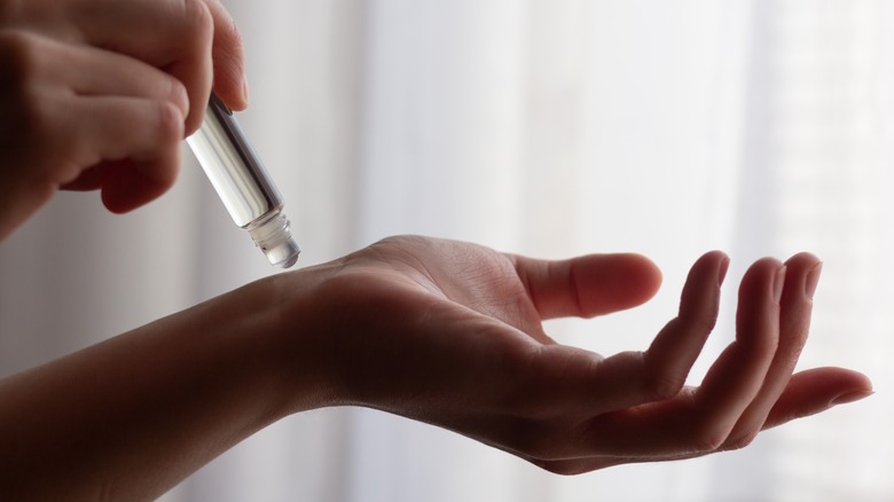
The range from the camera to the perfume bottle near (244,182) is 0.392 m.
